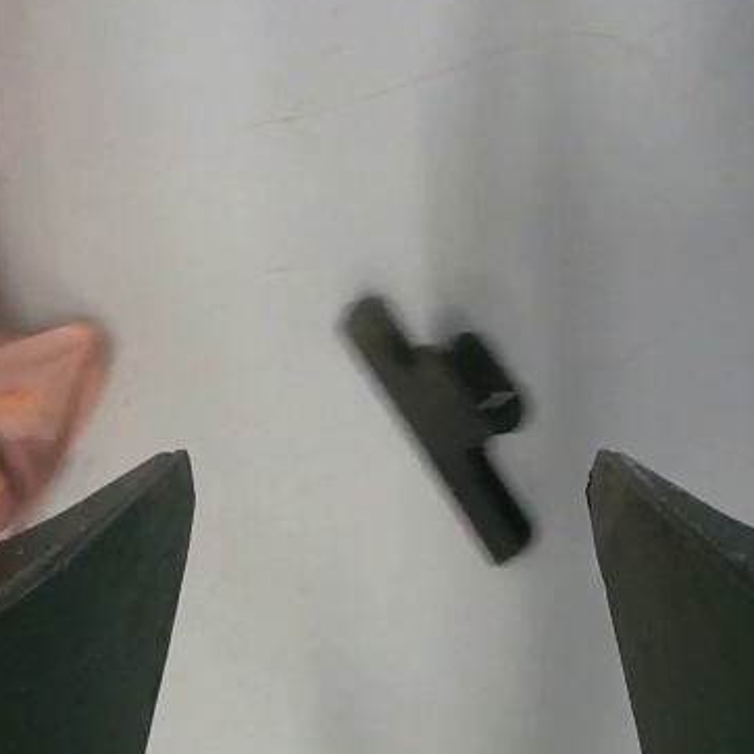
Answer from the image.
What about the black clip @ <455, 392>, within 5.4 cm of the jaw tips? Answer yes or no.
No.
